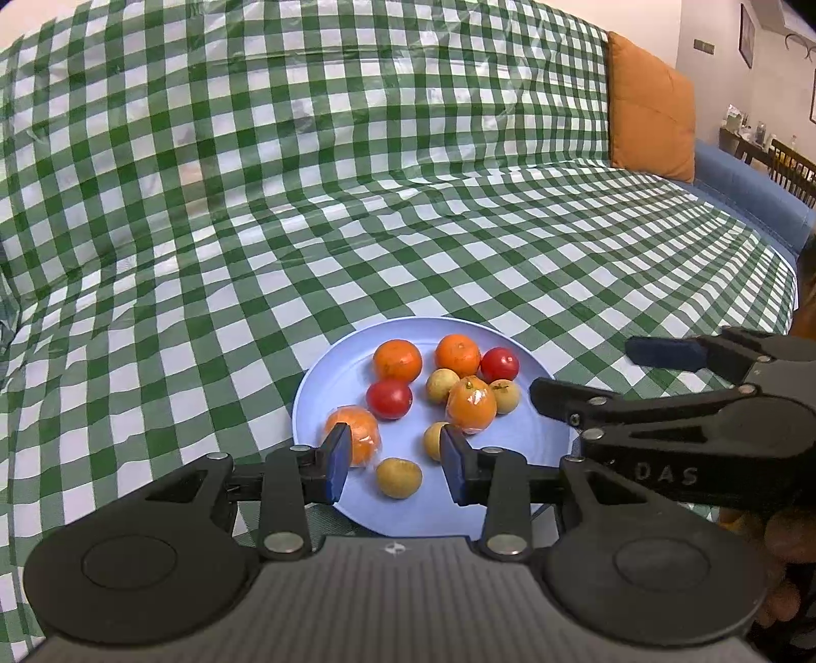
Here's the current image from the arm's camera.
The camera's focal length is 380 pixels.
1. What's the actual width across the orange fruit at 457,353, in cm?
3.6 cm wide.
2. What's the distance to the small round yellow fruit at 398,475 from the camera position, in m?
Somewhere near 0.218 m.
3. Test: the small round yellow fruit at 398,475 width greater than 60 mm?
no
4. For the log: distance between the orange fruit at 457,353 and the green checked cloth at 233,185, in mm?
My estimate is 422 mm.
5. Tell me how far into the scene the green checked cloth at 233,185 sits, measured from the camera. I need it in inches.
19.3 in, roughly.
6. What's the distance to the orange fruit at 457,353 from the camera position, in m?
Its depth is about 0.296 m.
